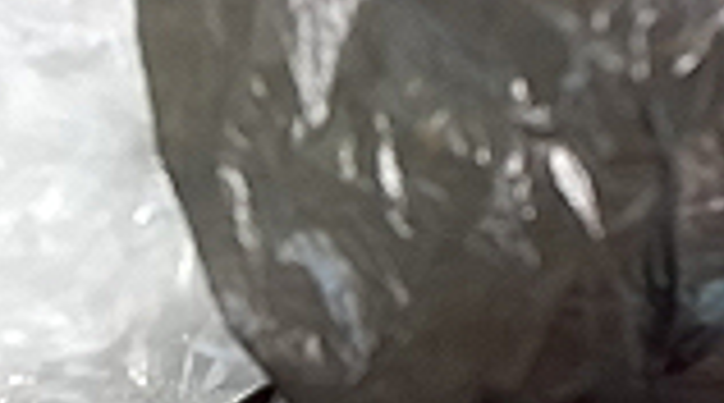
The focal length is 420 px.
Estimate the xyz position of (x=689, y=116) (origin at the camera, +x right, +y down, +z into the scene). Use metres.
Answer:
(0.088, -0.023, 0.113)

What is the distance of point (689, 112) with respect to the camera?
113mm

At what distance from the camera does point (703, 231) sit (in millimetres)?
116

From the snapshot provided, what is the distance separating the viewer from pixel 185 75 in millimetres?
110

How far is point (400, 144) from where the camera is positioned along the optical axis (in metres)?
0.105

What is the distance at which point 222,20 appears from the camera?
0.103m

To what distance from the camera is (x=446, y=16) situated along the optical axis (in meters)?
0.102

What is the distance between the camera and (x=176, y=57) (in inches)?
4.37

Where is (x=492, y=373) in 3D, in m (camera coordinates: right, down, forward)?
(0.036, 0.048, 0.116)

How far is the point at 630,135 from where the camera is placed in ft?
0.368

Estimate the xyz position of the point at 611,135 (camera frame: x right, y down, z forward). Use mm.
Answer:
(67, -18, 112)

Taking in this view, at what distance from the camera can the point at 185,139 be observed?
0.373 feet
